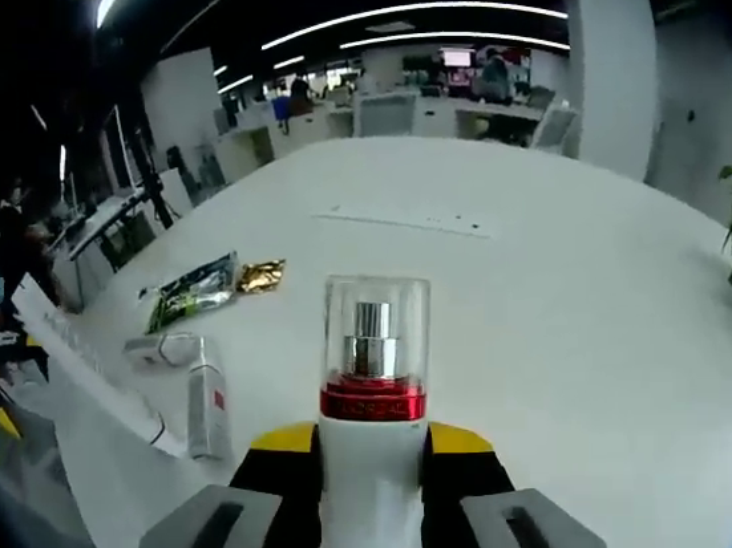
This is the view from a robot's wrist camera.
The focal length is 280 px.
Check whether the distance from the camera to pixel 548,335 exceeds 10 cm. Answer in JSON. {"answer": true}
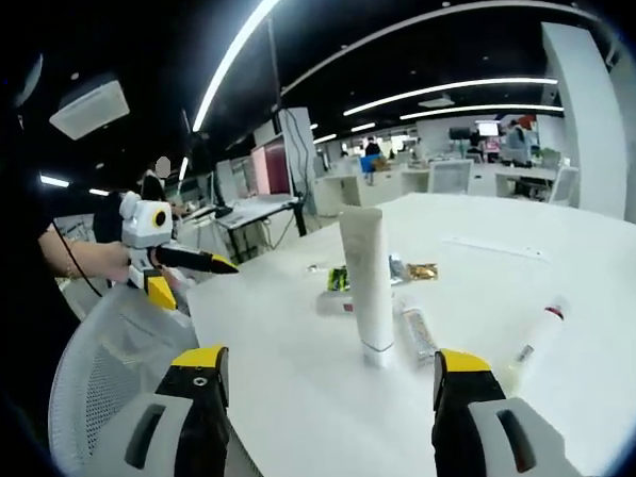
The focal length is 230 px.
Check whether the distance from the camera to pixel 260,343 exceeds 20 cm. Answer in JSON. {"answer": true}
